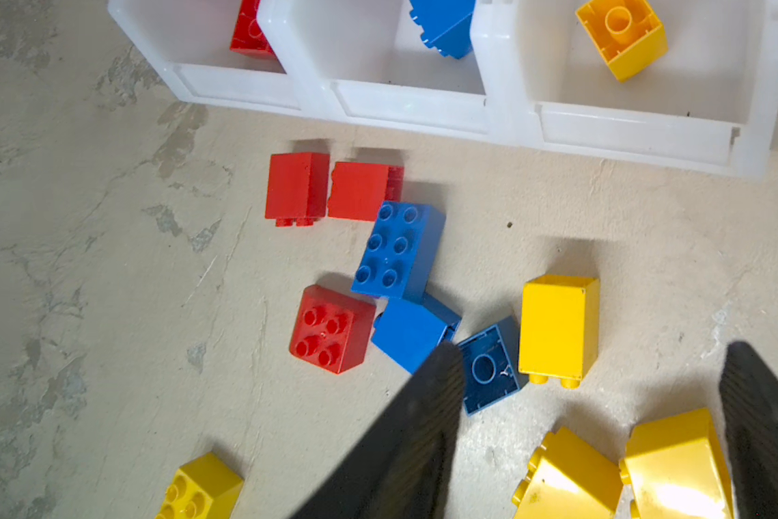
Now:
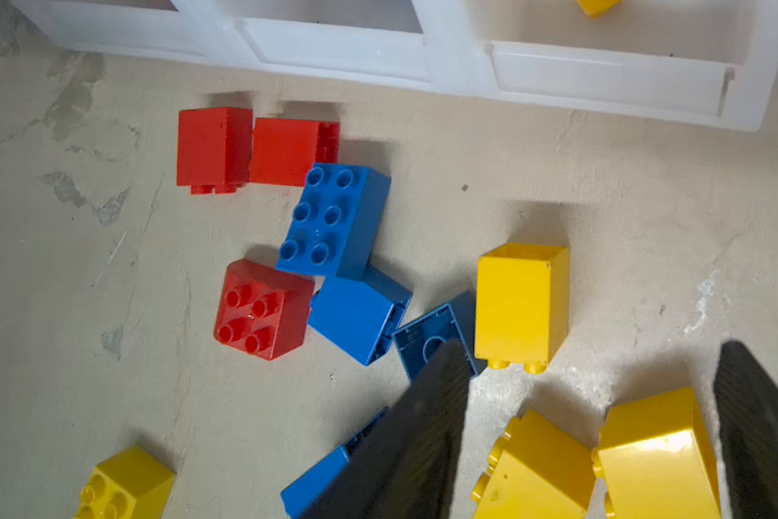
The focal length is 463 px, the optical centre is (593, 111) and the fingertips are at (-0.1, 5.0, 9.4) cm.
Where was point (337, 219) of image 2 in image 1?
[404, 248]
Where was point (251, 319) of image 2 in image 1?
[323, 336]
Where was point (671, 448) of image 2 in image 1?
[688, 454]
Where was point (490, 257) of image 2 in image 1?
[533, 284]
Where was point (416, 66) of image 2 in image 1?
[476, 121]
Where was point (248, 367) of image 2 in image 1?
[314, 382]
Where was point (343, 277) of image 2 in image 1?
[406, 300]
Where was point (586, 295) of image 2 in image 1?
[614, 322]
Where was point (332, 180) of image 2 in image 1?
[400, 215]
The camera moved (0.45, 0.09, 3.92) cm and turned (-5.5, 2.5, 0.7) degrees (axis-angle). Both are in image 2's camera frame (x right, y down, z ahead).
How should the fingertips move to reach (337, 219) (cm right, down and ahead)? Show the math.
In image 1: (404, 248)
Lens distortion: small
Without the rotation = (404, 248) rotated by (5.5, -2.5, -0.7) degrees = (386, 205)
Parallax in x = 386 − 337 = 49 px
Pixels from centre = 386 − 593 = -207 px
Depth = (focal length × move right − pixels from centre × move ahead) ÷ parallax = (463 × 0.45 − (-207) × 3.92) ÷ 49 = (208.35 − (-811.44)) ÷ 49 = 1019.79 ÷ 49 = 20.8 cm
Right of the camera ≈ -11.5 cm
Down from the camera ≈ 4.6 cm
Offset = (right, down, depth) − fingertips = (-11.5, 4.6, 20.8) − (-0.1, 5.0, 9.4) = (-11.4, -0.4, 11.4) cm
Between the fingers? no
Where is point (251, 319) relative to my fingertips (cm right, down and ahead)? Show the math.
In image 1: (323, 336)
Lens distortion: small
Without the rotation = (323, 336) rotated by (5.5, -2.5, -0.7) degrees = (310, 292)
Parallax in x = 310 − 251 = 59 px
Pixels from centre = 310 − 593 = -283 px
Depth = (focal length × move right − pixels from centre × move ahead) ÷ parallax = (463 × 0.45 − (-283) × 3.92) ÷ 59 = (208.35 − (-1109.36)) ÷ 59 = 1317.71 ÷ 59 = 22.3 cm
Right of the camera ≈ -16.5 cm
Down from the camera ≈ 9.5 cm
Offset = (right, down, depth) − fingertips = (-16.5, 9.5, 22.3) − (-0.1, 5.0, 9.4) = (-16.4, 4.5, 12.9) cm
Between the fingers? no
